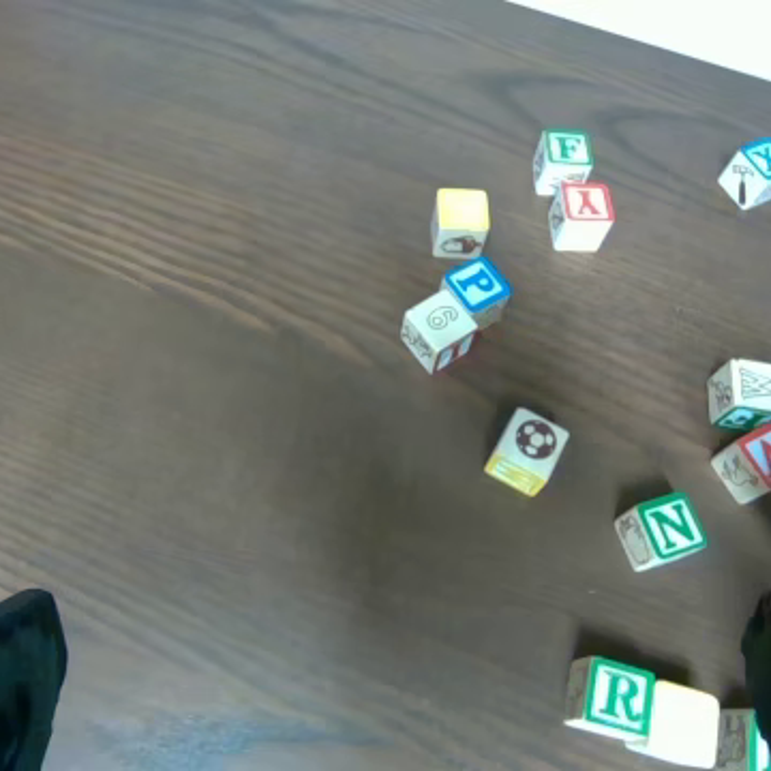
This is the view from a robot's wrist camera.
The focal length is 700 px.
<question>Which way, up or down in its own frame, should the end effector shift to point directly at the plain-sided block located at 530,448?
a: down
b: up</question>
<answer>a</answer>
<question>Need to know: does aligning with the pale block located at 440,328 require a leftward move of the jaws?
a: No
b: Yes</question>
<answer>a</answer>
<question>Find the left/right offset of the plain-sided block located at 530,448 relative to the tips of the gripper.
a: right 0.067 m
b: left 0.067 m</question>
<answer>a</answer>
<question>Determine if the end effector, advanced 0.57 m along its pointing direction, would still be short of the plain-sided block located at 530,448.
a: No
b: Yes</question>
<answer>a</answer>
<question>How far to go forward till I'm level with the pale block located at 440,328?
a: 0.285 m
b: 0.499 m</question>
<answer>a</answer>
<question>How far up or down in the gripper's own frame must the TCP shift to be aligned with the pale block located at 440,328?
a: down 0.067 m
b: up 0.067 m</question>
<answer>a</answer>
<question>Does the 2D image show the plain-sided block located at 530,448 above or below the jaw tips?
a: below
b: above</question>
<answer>b</answer>
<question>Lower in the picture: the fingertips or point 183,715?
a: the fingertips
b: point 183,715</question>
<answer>b</answer>
